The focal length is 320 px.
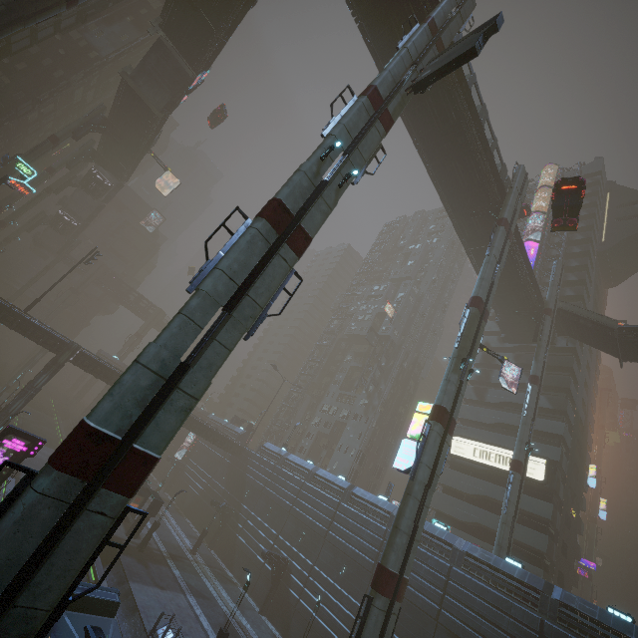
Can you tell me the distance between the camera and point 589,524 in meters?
57.1

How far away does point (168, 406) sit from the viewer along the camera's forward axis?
9008 mm

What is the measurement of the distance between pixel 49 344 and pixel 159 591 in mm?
26186

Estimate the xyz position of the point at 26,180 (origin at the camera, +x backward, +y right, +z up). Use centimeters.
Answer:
(-3053, -2800, 1321)

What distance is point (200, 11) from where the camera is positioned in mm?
29547

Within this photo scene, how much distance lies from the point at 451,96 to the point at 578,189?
1215 centimetres

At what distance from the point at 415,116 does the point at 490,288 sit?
54.3ft

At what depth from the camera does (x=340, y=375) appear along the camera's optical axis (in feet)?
222

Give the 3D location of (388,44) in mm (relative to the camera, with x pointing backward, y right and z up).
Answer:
(-24828, 5392, 21375)

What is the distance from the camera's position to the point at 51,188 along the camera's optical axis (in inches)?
2162

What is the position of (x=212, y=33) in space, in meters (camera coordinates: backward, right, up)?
(-30.64, -10.20, 27.43)

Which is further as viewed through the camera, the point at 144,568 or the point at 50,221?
the point at 50,221

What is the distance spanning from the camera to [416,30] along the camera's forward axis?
18734 mm

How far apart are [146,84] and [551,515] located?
63660 mm

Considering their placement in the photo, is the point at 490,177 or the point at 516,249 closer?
the point at 490,177

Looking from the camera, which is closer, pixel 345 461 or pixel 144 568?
pixel 144 568

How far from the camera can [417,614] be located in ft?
79.3

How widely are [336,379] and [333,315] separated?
59.4 feet

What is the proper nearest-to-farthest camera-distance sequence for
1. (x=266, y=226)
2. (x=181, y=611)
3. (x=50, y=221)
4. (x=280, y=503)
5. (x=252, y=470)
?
1. (x=266, y=226)
2. (x=181, y=611)
3. (x=280, y=503)
4. (x=252, y=470)
5. (x=50, y=221)

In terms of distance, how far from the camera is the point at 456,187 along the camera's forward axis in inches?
1237

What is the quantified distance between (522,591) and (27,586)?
93.1 feet

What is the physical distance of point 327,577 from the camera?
29547 mm

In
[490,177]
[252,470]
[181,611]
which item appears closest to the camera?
[181,611]
